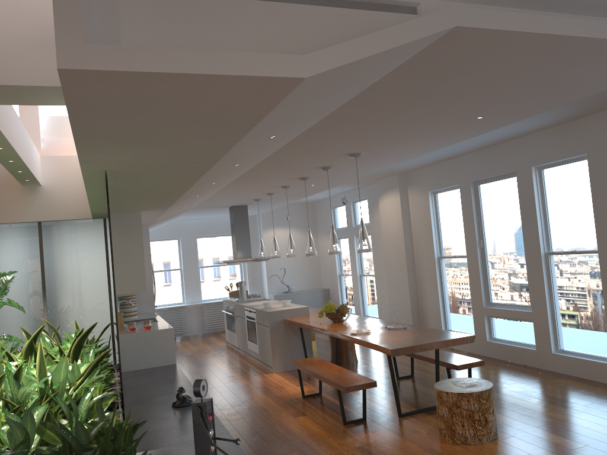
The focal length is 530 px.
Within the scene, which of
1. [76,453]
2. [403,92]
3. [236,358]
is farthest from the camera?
[236,358]

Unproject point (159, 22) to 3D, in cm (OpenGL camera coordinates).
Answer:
(-54, 77, -198)

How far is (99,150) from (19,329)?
4.53 m

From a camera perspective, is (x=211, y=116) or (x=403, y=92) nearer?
(x=211, y=116)

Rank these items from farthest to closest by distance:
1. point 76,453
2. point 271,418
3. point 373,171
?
point 373,171
point 271,418
point 76,453

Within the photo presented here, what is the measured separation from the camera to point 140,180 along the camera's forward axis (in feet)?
13.6

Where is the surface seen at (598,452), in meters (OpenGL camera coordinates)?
(2.08, -1.59, -3.72)

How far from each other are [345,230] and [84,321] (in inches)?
219

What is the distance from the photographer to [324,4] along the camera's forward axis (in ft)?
7.48

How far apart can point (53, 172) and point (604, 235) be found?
20.9ft

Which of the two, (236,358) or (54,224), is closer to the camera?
(54,224)

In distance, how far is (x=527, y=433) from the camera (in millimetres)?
4171

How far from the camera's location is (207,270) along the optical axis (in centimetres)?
1184

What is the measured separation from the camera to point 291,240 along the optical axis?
7238 mm

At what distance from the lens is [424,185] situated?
805 cm

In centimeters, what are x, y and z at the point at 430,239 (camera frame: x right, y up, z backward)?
(193, -18, -799)

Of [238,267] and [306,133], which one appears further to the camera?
[238,267]

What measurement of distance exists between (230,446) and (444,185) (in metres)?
5.25

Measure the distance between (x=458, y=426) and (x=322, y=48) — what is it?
3165 mm

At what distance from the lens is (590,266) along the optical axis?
5.48 m

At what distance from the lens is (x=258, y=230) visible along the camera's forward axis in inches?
474

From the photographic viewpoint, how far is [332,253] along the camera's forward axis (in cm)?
584

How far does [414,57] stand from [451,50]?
18 cm
